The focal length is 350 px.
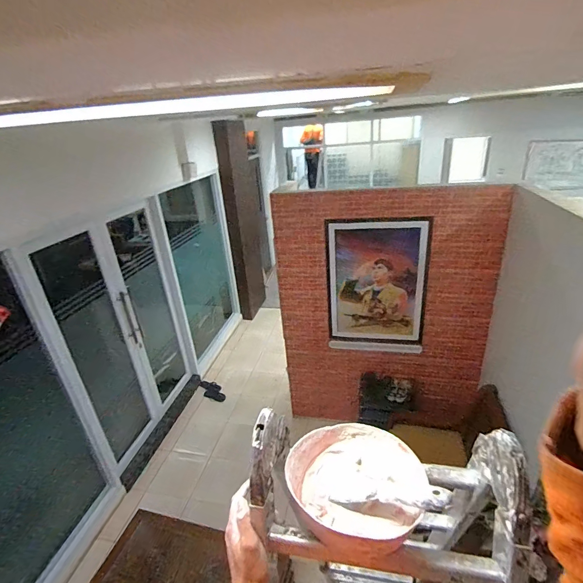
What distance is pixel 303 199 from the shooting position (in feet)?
8.87

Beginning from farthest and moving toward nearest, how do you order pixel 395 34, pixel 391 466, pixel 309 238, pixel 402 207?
pixel 309 238, pixel 402 207, pixel 395 34, pixel 391 466

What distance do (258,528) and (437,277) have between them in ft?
8.28

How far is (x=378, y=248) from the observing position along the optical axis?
277.2 centimetres

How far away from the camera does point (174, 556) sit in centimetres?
212.8

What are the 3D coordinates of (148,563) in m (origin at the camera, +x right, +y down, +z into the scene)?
(-0.838, 1.594, 2.056)

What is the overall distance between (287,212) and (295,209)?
7.3cm

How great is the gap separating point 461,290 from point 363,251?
0.80 m

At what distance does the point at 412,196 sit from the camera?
253.9 centimetres

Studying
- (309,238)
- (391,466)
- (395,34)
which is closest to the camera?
(391,466)

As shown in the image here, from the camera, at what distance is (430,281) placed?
9.077 feet

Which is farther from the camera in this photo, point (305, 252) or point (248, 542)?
point (305, 252)

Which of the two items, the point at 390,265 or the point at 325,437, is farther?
the point at 390,265

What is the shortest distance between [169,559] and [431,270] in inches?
102.18

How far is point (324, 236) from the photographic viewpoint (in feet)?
9.28

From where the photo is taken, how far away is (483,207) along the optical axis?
7.726ft

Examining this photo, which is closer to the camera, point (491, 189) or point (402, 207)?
point (491, 189)

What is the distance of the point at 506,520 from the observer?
0.46 meters

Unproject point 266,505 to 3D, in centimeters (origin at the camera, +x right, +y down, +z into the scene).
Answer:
(-3.9, 33.2, 54.6)

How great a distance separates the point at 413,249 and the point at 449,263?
0.929 ft

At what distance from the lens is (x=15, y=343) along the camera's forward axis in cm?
233.4

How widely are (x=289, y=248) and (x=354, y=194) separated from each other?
0.67 m

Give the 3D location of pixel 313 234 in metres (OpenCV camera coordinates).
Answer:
(0.181, -0.461, 2.836)
